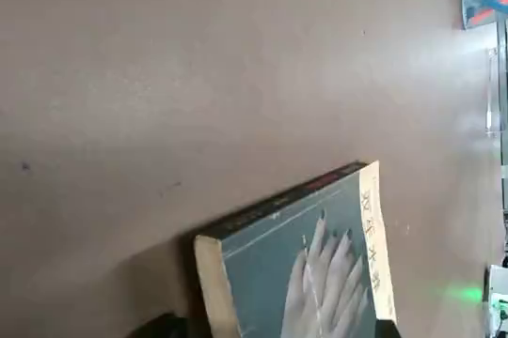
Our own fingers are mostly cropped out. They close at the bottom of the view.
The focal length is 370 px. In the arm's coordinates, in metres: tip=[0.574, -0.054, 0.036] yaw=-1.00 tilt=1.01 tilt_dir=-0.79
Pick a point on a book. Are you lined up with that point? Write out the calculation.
Book: at (301, 299)
Spot straight below the gripper: (269, 325)
Offset right in the picture: about 0.030 m
Offset up in the picture: about 0.006 m
Picture right, in the arm's axes = (cos(yaw), sin(yaw)) = (cos(-1.00), sin(-1.00)) = (0.540, -0.841)
Picture up, in the arm's axes = (-sin(yaw), cos(yaw)) = (0.841, 0.540)
Move = offset right * picture right + offset up * picture up = 0.030 * (0.540, -0.841) + 0.006 * (0.841, 0.540) = (0.021, -0.022) m
Goal = tip + move = (0.574, -0.054) + (0.021, -0.022) = (0.595, -0.076) m
Distance to move = sqrt(0.021^2 + (-0.022)^2) = 0.030 m
Lined up (within 0.02 m)? 0.030 >= 0.02, so no
